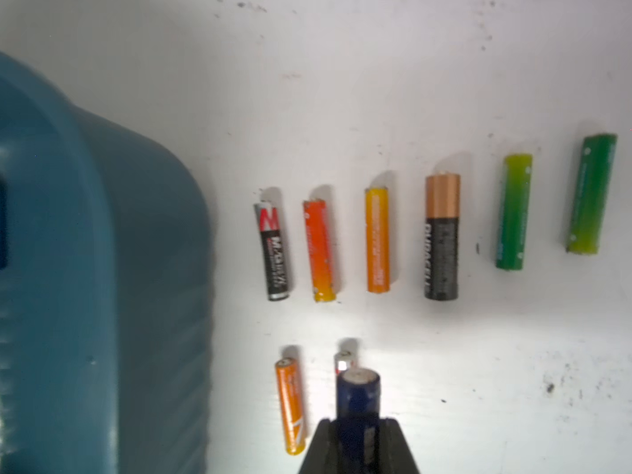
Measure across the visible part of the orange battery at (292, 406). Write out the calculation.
Real size ≈ 4.5 cm
Edges: (286, 358), (299, 453)
Size in the image = sqrt((299 - 286)^2 + (453 - 358)^2) = 96 px
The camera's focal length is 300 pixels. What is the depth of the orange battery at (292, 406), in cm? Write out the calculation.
Distance from the camera = focal length * real size / size in the image = 300 * 4.5 / 96 = 14.1 cm
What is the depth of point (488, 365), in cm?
13.6
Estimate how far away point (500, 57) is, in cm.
12.0
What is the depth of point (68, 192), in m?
0.15
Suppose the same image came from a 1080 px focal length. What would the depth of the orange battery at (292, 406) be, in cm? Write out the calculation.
Distance from the camera = focal length * real size / size in the image = 1080 * 4.5 / 96 = 50.6 cm
